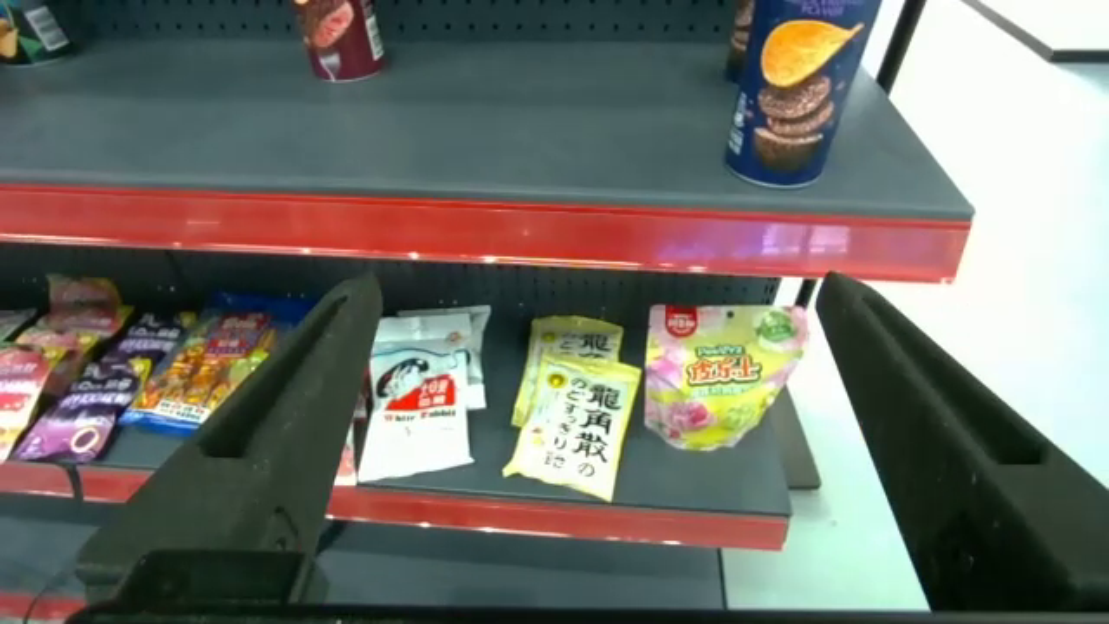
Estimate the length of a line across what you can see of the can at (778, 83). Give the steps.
Actual size ≈ 5.8 cm
Endpoints: (742, 76), (844, 97)
Size in pixels = √((844 − 742)² + (97 − 76)²) = 104 px
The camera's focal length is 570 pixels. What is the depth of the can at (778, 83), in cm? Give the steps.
Distance from the camera = focal length × actual size ÷ size in pixels = 570 × 5.8 ÷ 104 = 31.8 cm
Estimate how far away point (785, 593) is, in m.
1.00
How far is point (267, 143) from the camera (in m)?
0.41
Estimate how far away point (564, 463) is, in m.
0.67
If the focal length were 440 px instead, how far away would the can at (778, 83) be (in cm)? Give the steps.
Distance from the camera = focal length × actual size ÷ size in pixels = 440 × 5.8 ÷ 104 = 24.5 cm
